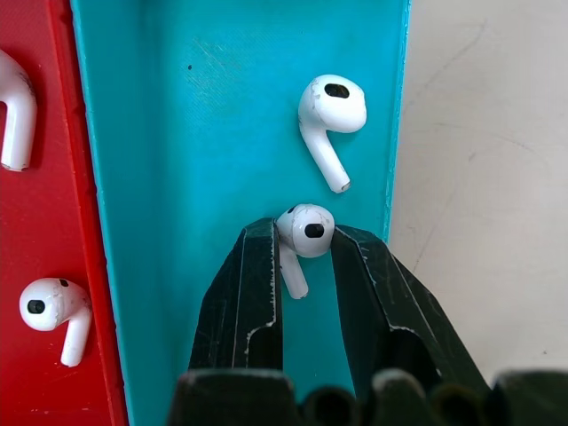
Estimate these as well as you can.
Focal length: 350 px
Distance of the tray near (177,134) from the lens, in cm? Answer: 10.0
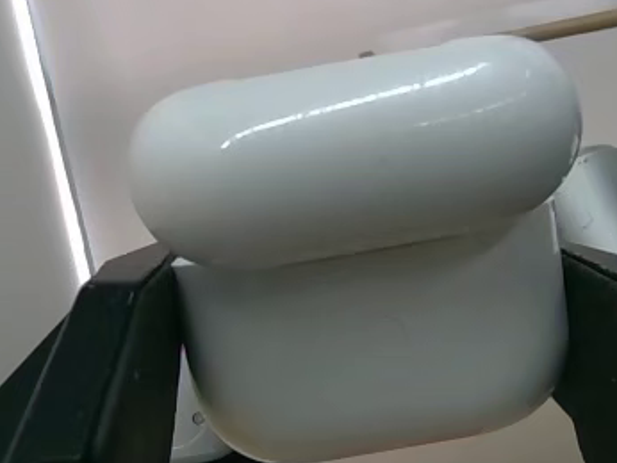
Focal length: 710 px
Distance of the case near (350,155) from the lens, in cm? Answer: 7.4
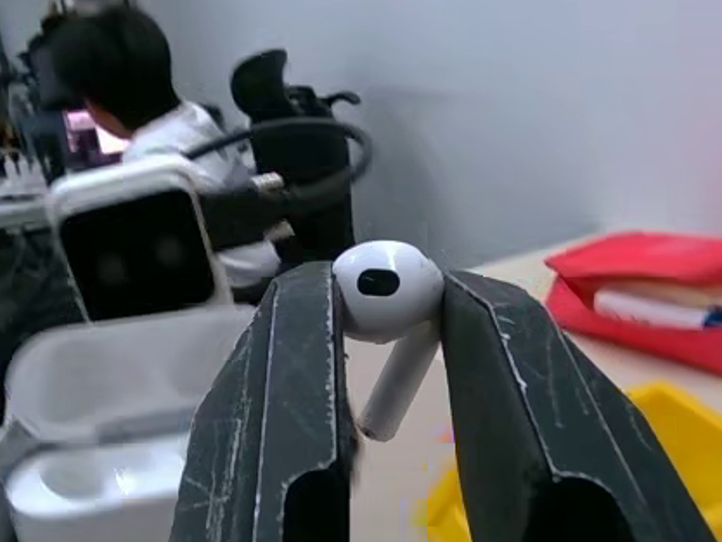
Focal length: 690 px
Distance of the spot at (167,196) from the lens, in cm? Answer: 19.6
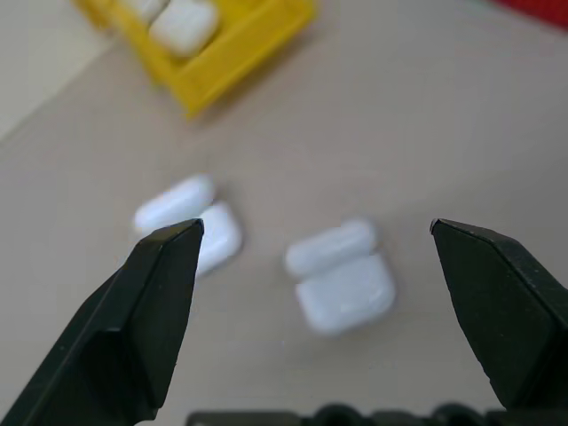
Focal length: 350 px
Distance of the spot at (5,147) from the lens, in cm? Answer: 24.9
